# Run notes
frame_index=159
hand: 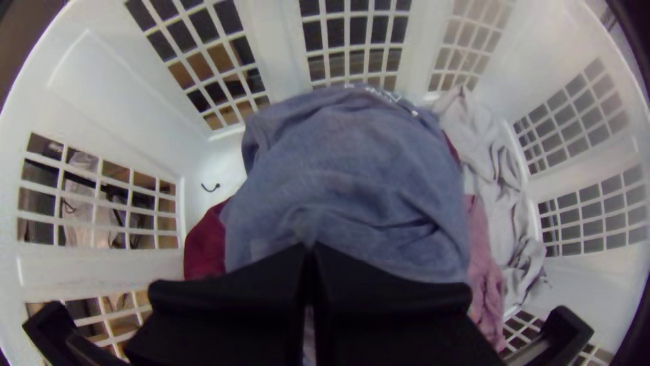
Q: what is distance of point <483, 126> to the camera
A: About 9.4 inches.
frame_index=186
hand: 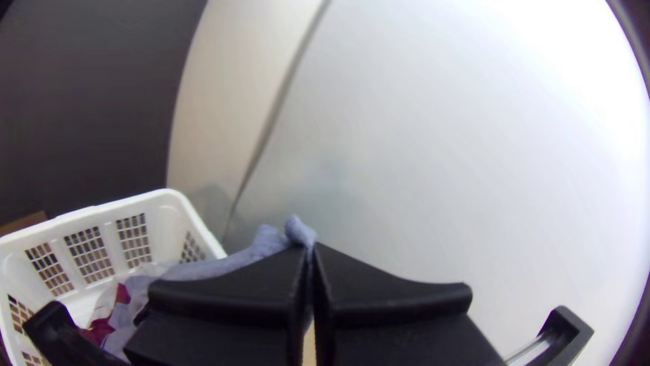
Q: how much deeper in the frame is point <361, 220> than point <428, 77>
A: About 6.0 inches.
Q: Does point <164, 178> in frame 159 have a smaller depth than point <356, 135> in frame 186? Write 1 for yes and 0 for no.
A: 1
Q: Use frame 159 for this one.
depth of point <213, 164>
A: About 11.1 inches.
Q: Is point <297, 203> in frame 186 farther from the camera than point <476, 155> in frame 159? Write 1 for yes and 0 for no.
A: 1
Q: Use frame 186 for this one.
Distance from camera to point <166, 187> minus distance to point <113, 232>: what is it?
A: About 27.0 inches.
